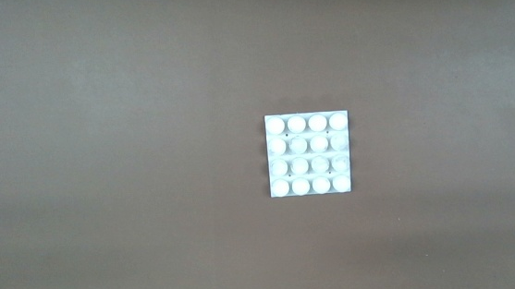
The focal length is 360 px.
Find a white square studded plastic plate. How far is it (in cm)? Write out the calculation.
Location: (307, 142)
Endpoints: (306, 113), (311, 194)
Span in pixels = √((311 − 306)² + (194 − 113)²) = 81 px
Actual span ≈ 12.5 cm
Depth = focal length × actual span ÷ span in pixels = 360 × 12.5 ÷ 81 = 55.6 cm
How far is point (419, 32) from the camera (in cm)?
53.9
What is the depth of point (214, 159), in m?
0.56
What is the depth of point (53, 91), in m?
0.53
